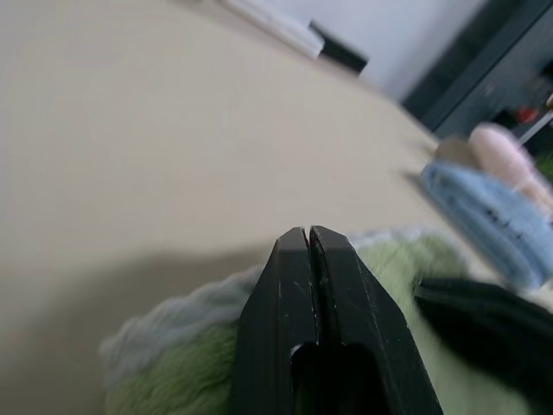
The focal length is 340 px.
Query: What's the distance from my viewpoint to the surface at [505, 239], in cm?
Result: 32.9 cm
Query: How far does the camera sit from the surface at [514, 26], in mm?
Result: 942 mm
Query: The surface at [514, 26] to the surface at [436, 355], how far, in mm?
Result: 1174 mm
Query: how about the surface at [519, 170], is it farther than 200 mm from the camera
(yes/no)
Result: yes
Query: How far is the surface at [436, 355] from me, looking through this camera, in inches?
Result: 4.6 in
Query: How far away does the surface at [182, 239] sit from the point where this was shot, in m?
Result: 0.124 m
